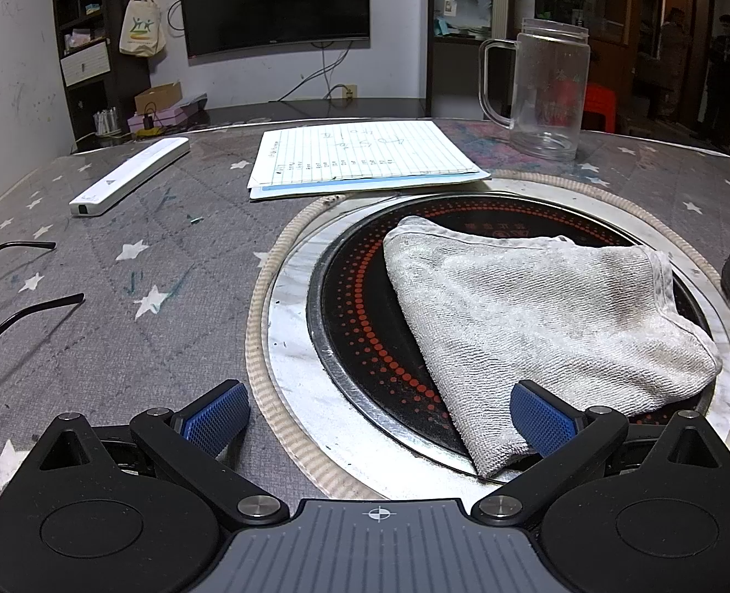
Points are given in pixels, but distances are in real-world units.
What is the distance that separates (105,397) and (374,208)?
0.20 meters

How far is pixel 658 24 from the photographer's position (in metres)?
2.75

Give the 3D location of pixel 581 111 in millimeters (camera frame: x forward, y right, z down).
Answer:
(342, 216, -186)

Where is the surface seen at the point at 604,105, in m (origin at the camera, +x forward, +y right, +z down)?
(1.719, 1.247, -0.997)

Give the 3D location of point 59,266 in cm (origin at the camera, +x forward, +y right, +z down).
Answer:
(23.0, -21.5, -2.0)

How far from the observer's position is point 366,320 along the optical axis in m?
0.19

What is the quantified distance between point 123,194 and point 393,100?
198.6 centimetres

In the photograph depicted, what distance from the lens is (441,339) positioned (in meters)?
0.16

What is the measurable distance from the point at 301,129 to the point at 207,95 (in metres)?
2.12

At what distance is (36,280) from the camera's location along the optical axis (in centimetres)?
21.9

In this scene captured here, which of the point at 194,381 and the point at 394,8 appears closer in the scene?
the point at 194,381

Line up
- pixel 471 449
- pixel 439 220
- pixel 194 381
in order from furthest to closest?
1. pixel 439 220
2. pixel 194 381
3. pixel 471 449

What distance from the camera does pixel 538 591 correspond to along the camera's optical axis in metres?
0.04

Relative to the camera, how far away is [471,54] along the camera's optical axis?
1745mm

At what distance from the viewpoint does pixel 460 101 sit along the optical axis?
1.96 meters

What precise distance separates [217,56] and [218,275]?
2.28 meters

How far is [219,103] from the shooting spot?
2110mm

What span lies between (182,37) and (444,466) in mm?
2496

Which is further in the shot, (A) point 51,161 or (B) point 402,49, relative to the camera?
(B) point 402,49

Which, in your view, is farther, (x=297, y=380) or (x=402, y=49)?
(x=402, y=49)

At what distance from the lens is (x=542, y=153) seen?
365 mm

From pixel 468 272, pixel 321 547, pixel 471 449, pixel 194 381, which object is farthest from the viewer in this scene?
pixel 468 272

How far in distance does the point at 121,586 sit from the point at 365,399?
12.5cm
